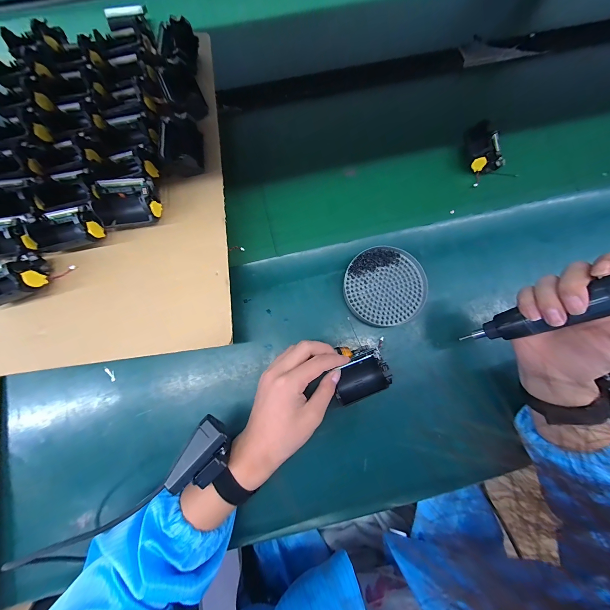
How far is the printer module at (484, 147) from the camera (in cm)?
42.0
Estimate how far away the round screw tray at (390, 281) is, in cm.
37.2
